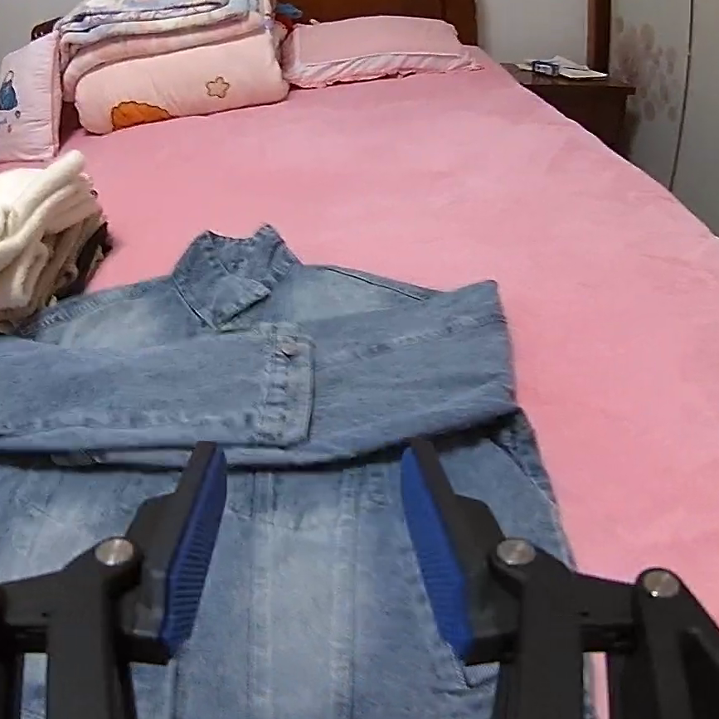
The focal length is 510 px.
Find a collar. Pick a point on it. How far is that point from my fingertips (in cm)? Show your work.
Where the fingertips would meet: at (318, 460), depth ~ 12.9 cm
Collar: at (221, 277), depth ~ 63.0 cm
Ahead = object depth - fingertip depth = 63.0 - 12.9 = 50.1 cm
Right of the fingertips ~ -11.8 cm
Down from the fingertips ~ -9.1 cm
Total distance = sqrt(ahead**2 + right**2 + down**2) = sqrt(50.1**2 + (-11.8)**2 + (-9.1)**2) = 52.3 cm
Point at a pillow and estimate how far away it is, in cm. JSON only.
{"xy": [27, 101], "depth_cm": 123.2}
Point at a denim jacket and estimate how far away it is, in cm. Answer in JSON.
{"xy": [313, 692], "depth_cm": 24.0}
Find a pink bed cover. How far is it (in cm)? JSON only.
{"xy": [705, 445], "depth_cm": 33.4}
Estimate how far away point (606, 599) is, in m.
0.066
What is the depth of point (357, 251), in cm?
66.6
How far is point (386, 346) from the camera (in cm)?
49.8
